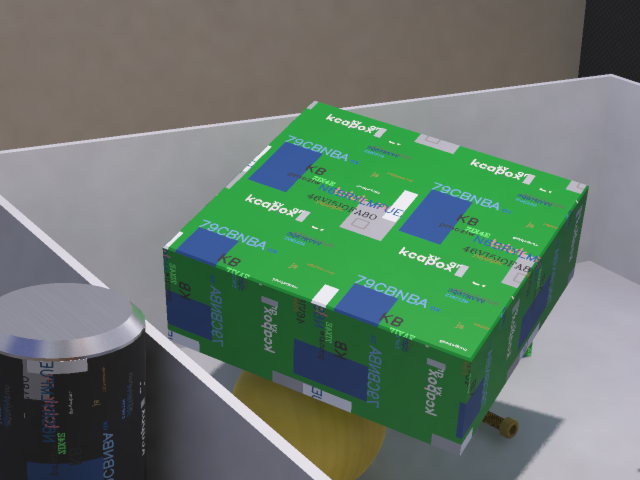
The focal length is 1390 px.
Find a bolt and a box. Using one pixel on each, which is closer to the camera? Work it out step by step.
Bolt: pixel (502, 424), depth ≈ 63.8 cm
Box: pixel (376, 271), depth ≈ 52.9 cm
Compare the depths: 52.9 < 63.8
Closer: box
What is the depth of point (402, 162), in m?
0.59
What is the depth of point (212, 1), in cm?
358.1
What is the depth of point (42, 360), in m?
0.41
